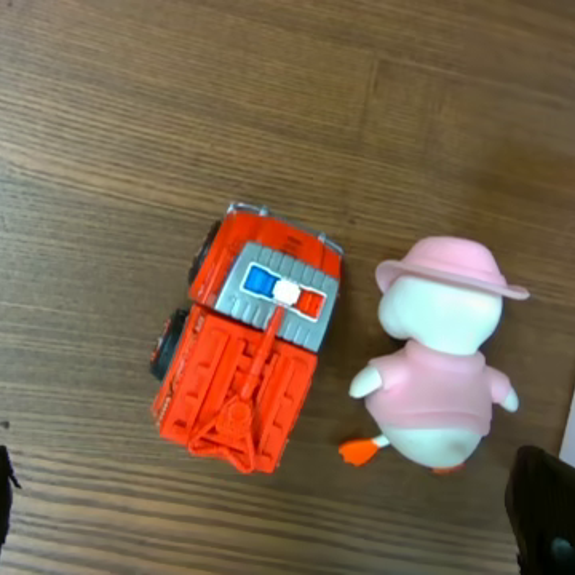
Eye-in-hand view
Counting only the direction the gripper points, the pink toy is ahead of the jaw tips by 4.3 inches.
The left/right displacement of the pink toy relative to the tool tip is 2.8 inches right.
